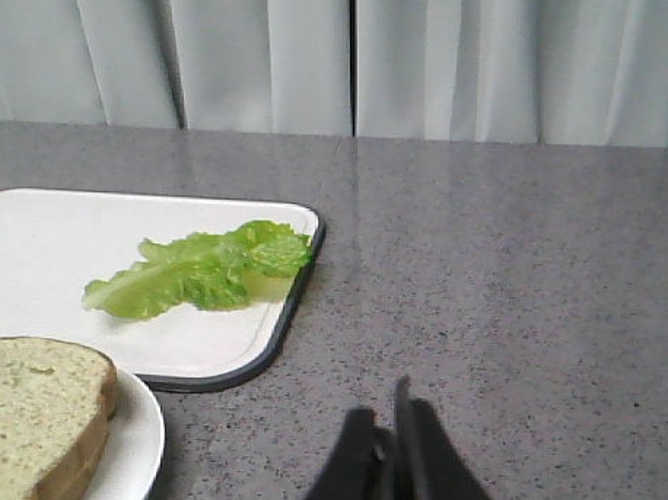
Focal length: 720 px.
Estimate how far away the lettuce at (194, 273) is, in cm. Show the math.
True size ≈ 15.1 cm
Edges: (86, 292), (310, 253)
Apparent size = √((310 − 86)² + (292 − 253)²) = 227 px
Distance from the camera = focal length × true size ÷ apparent size = 720 × 15.1 ÷ 227 = 47.9 cm
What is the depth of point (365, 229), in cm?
60.5
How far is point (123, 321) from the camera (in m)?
0.481
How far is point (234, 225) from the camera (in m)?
0.598
